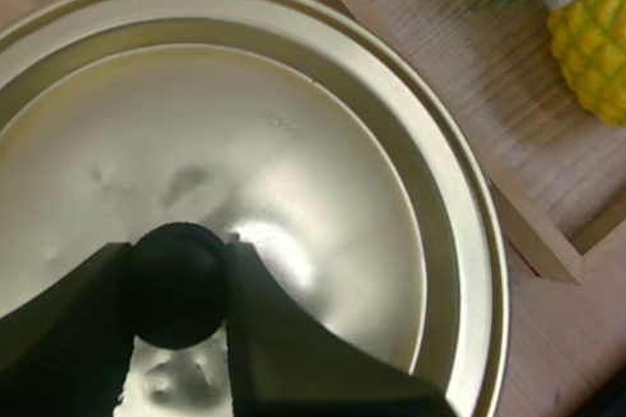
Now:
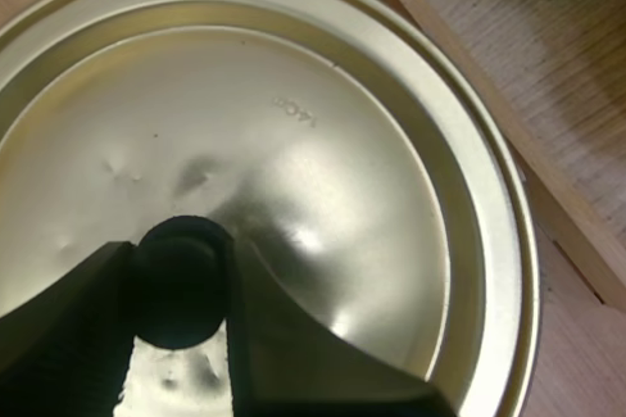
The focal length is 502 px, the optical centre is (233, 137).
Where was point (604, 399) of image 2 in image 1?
[545, 362]
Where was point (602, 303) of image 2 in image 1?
[537, 275]
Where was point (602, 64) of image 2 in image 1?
[522, 66]
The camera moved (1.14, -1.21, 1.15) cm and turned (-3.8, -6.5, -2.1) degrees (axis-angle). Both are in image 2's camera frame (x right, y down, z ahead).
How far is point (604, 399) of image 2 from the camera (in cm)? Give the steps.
Match in image 1: (545, 362)
Lens distortion: small
With the camera's turn undone = (545, 362) rotated by (3.8, 6.5, 2.1) degrees = (611, 352)
Disparity in y = 352 - 399 = -47 px
Pixels from centre = 352 - 137 = 215 px
Depth = (focal length × move down - pixels from centre × move ahead) / disparity = (502 × (-1.21) - 215 × 1.15) / (-47) = (-607.42 - 247.25) / (-47) = -854.67 / (-47) = 18.2 cm
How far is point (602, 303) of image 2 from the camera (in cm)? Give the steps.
Match in image 1: (537, 275)
Lens distortion: small
With the camera's turn undone = (537, 275) rotated by (3.8, 6.5, 2.1) degrees = (609, 262)
Disparity in y = 262 - 303 = -41 px
Pixels from centre = 262 - 137 = 125 px
Depth = (focal length × move down - pixels from centre × move ahead) / disparity = (502 × (-1.21) - 125 × 1.15) / (-41) = (-607.42 - 143.75) / (-41) = -751.17 / (-41) = 18.3 cm
